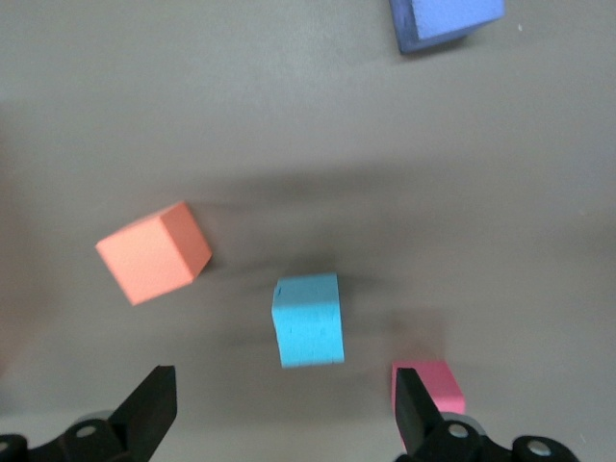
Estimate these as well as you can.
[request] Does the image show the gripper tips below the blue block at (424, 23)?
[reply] yes
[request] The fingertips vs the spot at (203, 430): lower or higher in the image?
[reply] higher
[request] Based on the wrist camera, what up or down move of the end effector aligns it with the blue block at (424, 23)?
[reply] up by 7.8 inches
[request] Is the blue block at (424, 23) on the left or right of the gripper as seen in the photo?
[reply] right
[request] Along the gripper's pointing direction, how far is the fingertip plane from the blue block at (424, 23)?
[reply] approximately 4.3 inches
